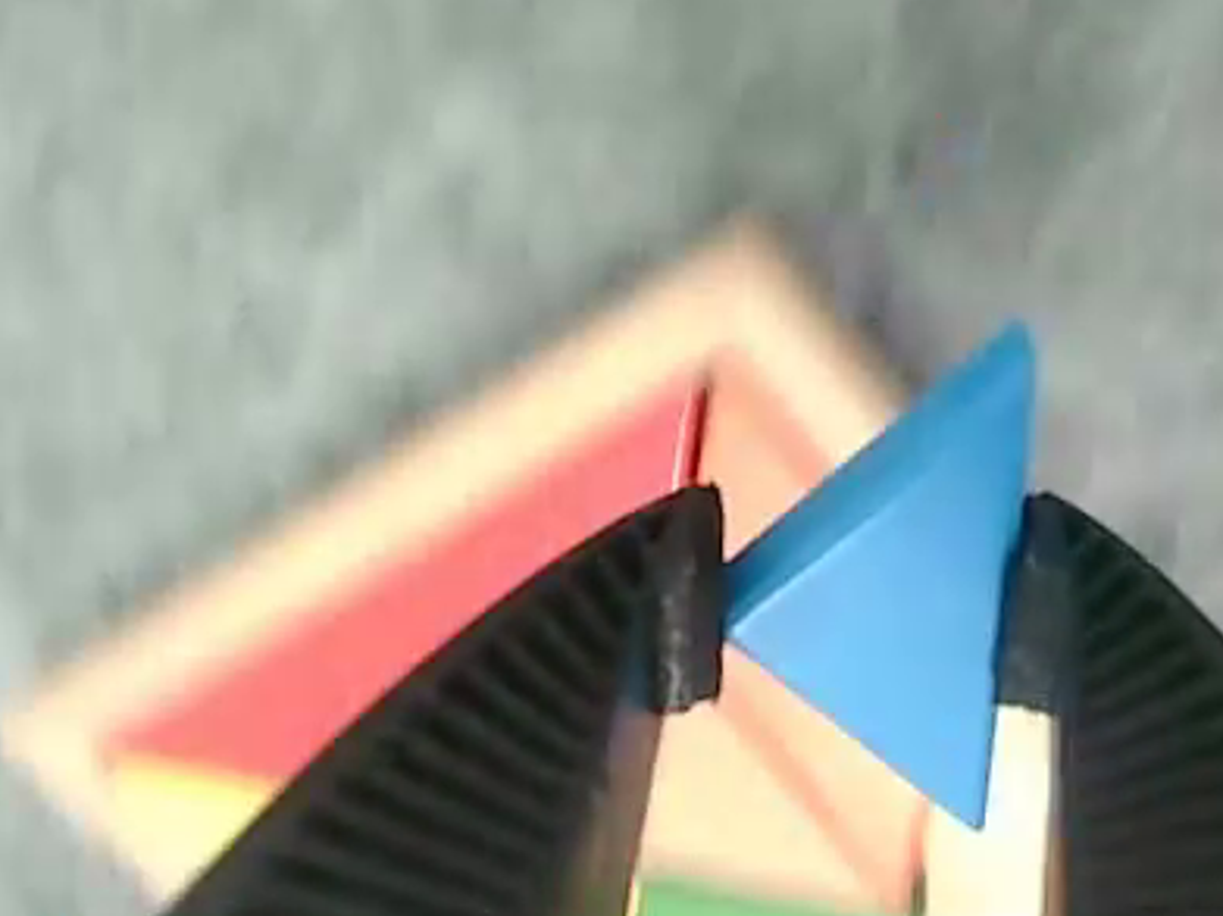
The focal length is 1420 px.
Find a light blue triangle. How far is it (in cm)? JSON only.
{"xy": [867, 595], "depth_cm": 11.6}
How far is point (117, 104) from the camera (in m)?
0.176
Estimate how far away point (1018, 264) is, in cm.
16.1
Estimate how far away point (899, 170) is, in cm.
15.9
